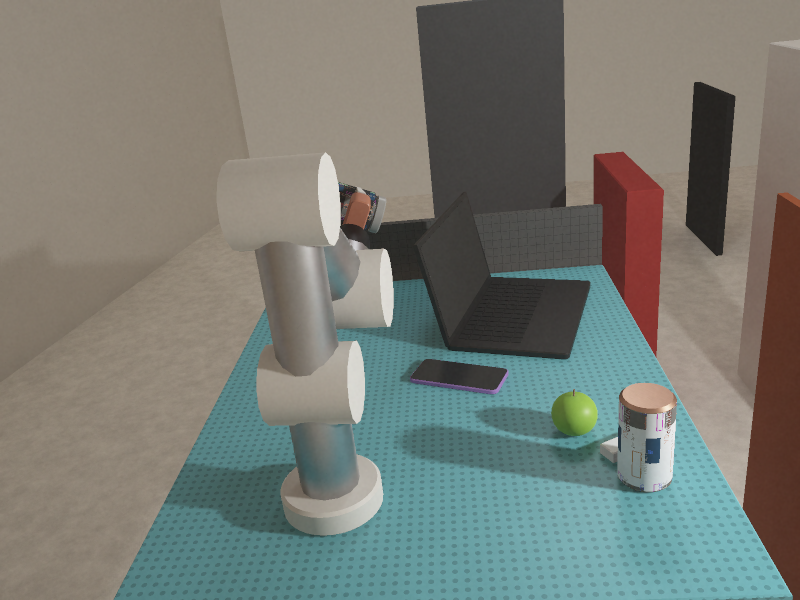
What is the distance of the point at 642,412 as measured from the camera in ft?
2.75

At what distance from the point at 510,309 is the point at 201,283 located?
333.4cm

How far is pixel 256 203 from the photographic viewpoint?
726 mm

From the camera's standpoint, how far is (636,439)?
858mm

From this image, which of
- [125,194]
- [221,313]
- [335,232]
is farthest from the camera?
[125,194]

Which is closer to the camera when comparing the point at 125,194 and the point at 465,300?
the point at 465,300

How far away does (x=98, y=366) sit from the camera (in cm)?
349.8

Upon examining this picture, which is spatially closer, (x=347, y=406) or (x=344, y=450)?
(x=347, y=406)

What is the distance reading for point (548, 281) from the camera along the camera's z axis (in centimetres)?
147.9

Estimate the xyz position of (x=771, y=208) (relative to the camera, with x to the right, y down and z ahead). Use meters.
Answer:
(1.248, -0.307, 2.419)

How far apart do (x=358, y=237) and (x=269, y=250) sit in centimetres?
23.8

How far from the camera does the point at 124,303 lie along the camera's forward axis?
13.843ft

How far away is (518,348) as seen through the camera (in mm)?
1232

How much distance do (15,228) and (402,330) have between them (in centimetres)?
291.5

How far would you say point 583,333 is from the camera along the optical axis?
1283 mm

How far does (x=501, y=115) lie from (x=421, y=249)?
1.64m

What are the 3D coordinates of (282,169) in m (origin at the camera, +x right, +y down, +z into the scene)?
(-0.119, -0.132, 0.731)
